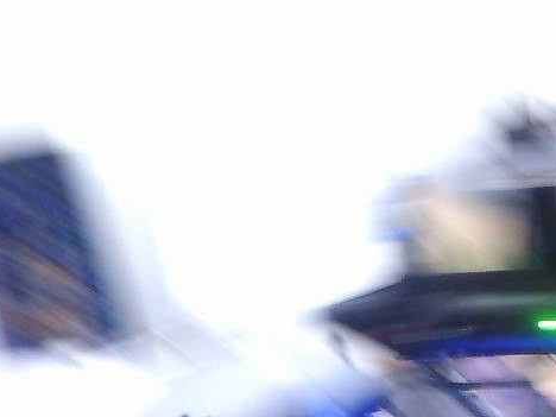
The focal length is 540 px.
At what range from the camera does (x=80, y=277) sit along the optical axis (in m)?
0.94

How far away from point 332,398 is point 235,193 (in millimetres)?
535

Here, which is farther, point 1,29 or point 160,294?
point 160,294

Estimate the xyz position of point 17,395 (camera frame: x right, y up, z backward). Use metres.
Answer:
(-0.345, -0.247, -0.701)

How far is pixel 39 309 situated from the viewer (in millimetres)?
908

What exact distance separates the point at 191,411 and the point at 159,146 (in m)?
0.51

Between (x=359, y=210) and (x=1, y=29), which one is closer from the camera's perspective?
(x=1, y=29)

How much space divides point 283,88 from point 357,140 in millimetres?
245

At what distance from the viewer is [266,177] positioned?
1111 millimetres

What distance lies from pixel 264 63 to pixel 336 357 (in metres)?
0.66

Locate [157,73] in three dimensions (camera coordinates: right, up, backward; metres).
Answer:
(-0.230, 0.259, -1.020)

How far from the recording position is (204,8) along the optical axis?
1.06 meters

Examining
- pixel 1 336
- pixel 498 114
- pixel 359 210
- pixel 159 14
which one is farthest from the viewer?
pixel 498 114

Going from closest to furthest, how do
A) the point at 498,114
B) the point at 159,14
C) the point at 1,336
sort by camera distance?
1. the point at 1,336
2. the point at 159,14
3. the point at 498,114

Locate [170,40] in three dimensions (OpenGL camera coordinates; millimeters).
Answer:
(-207, 323, -1033)

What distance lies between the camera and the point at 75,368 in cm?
75.9

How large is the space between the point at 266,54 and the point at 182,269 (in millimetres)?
488

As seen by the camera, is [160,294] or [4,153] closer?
[4,153]

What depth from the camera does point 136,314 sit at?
1.02 metres

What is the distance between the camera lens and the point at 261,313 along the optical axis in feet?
3.64

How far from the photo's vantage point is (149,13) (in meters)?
1.01

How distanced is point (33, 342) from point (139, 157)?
1.247 feet

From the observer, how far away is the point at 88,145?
984 millimetres
